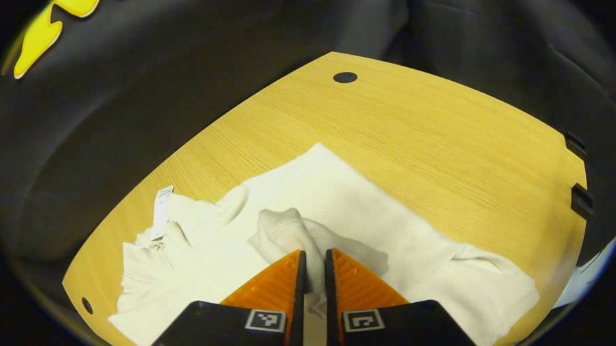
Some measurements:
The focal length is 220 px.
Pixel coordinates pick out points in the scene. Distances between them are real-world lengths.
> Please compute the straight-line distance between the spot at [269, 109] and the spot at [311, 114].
About 9.0 cm.
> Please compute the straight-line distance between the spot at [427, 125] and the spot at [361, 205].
About 20.3 cm.
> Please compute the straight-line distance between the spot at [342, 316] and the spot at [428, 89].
About 48.4 cm.
